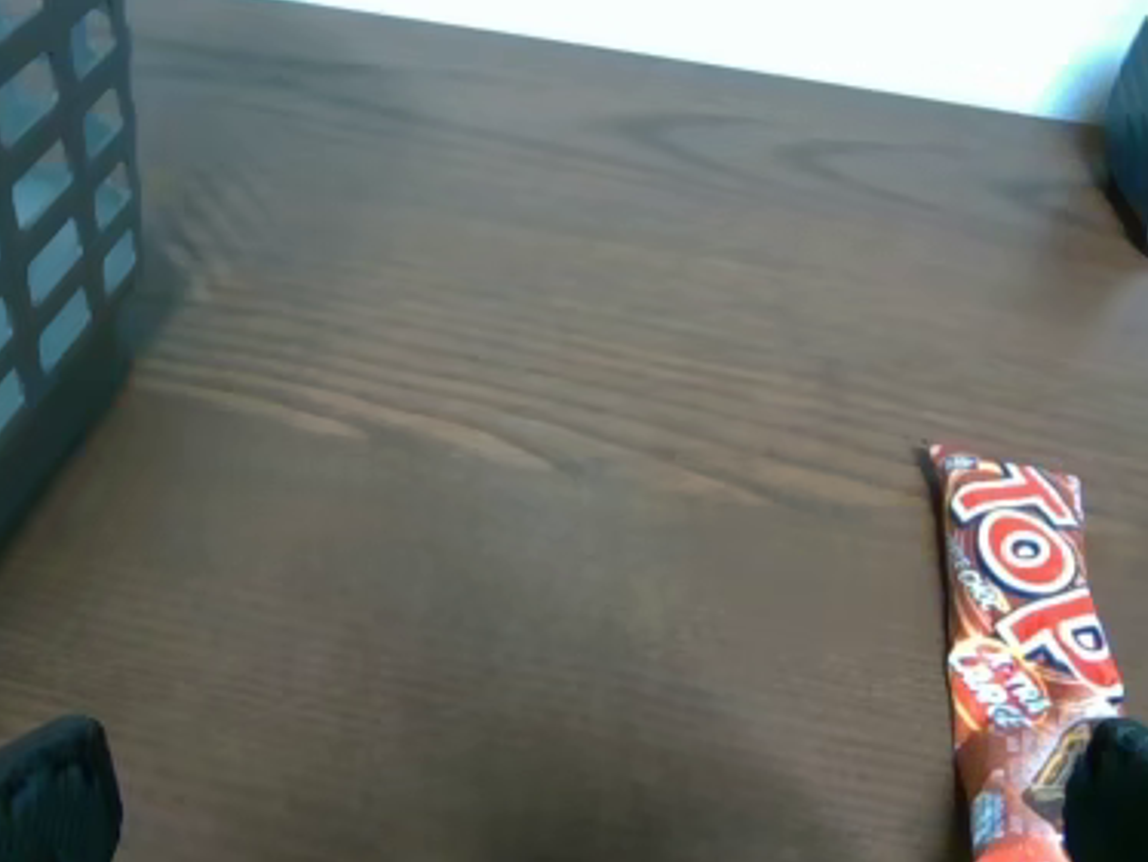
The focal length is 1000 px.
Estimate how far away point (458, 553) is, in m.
0.295
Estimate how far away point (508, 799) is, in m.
0.241
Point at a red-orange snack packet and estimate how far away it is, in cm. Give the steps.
Location: (1029, 667)
Edge pixels: (957, 713), (1119, 699)
Span in the image = sqrt((1119 - 957)^2 + (713 - 699)^2) = 163 px
Real span ≈ 4.2 cm
Depth = focal length * real span / span in the image = 1000 * 4.2 / 163 = 25.8 cm
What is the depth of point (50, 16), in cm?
22.7
